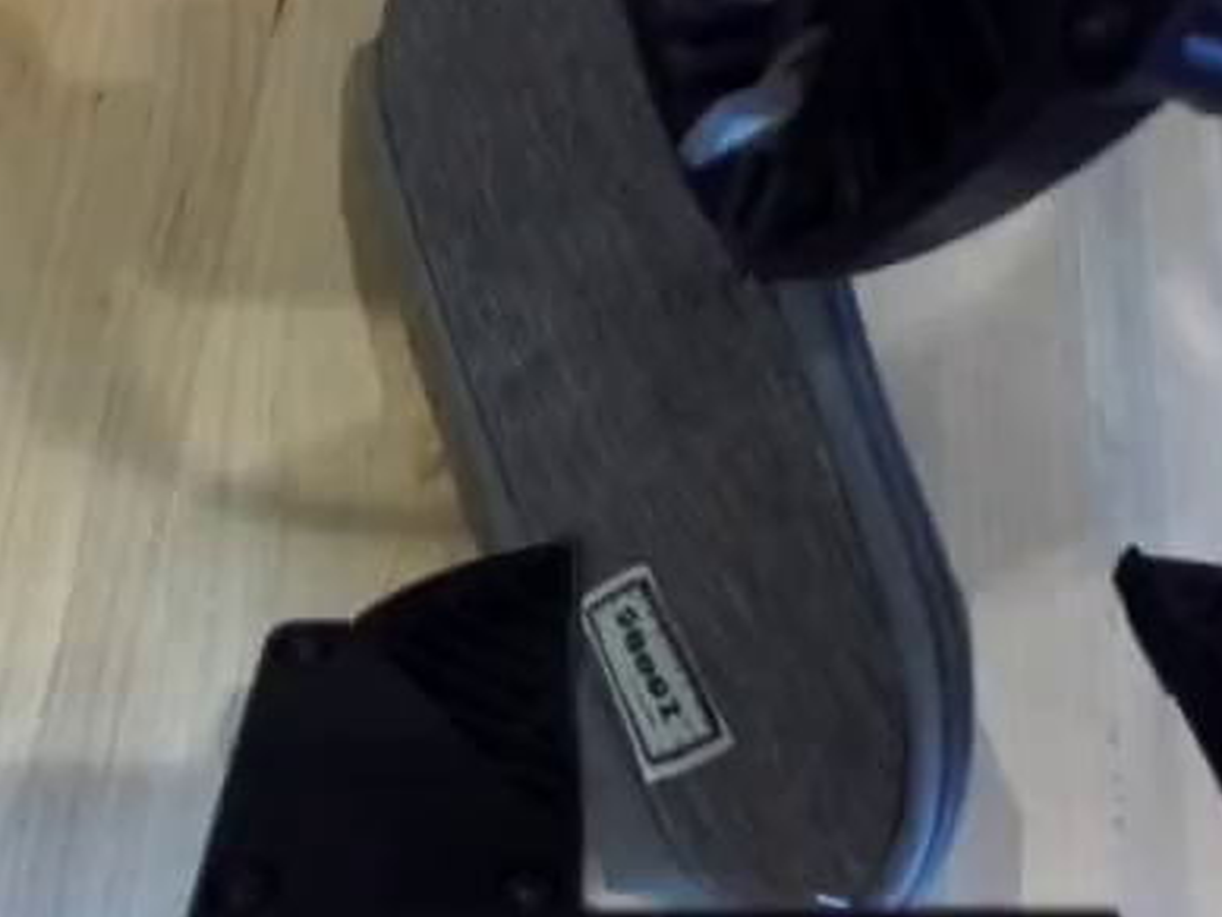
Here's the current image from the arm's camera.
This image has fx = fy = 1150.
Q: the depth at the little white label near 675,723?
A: It's 204 millimetres away.
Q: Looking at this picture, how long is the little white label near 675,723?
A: around 37 millimetres
